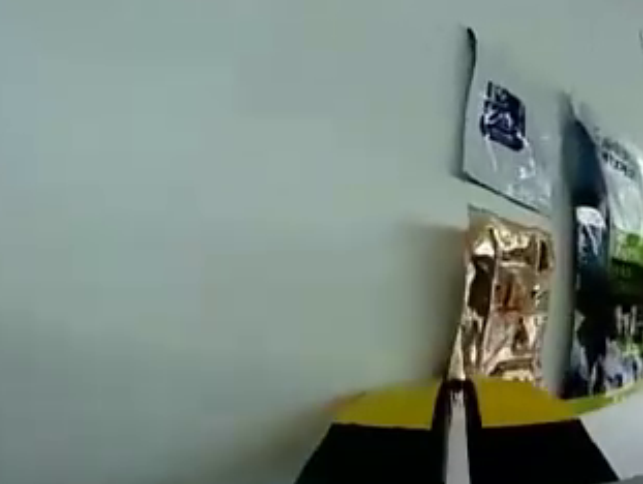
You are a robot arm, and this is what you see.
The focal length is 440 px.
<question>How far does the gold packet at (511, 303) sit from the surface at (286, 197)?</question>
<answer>about 7.5 centimeters</answer>
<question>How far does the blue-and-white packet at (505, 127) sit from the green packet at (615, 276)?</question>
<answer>about 10.2 centimeters</answer>
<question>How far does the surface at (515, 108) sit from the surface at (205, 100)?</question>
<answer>about 12.0 centimeters</answer>
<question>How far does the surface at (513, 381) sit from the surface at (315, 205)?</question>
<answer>about 6.6 centimeters</answer>
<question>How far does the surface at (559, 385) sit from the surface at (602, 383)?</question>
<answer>about 3.9 centimeters</answer>
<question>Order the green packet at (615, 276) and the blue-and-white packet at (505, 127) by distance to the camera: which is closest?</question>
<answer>the blue-and-white packet</answer>
